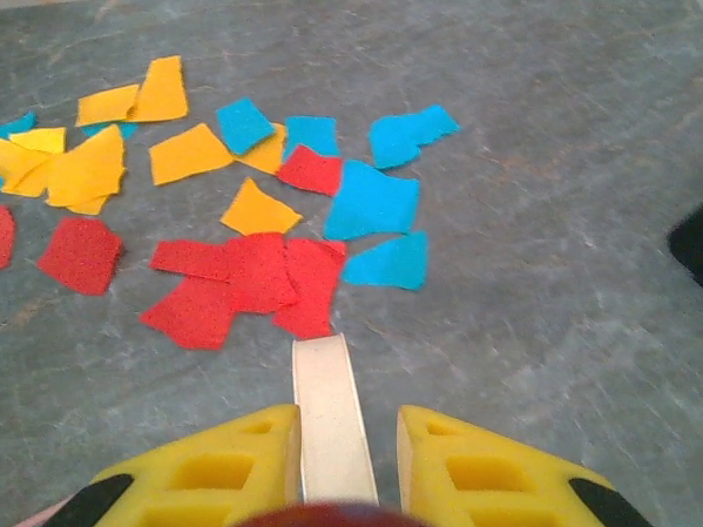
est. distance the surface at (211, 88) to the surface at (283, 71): 64 millimeters
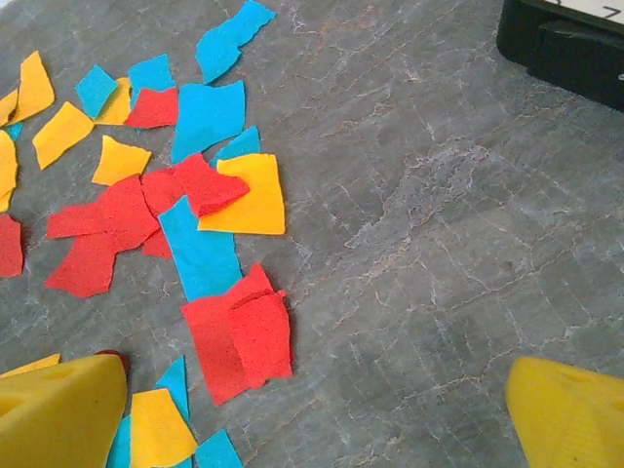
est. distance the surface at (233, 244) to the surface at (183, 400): 100 millimeters
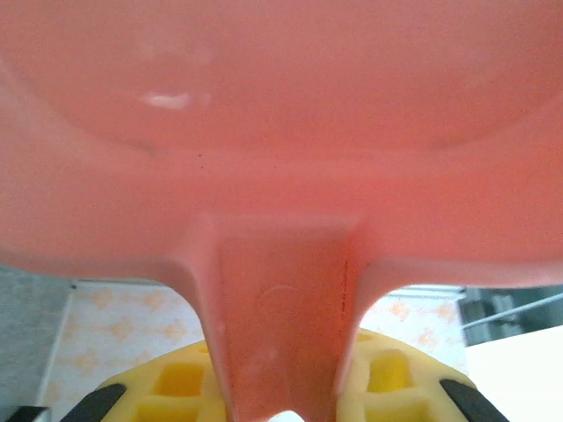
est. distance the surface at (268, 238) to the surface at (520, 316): 3085 millimeters
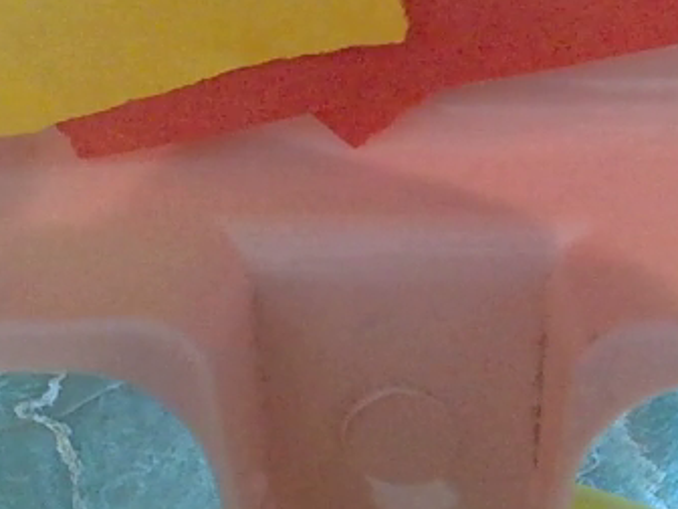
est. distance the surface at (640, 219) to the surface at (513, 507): 27 millimeters
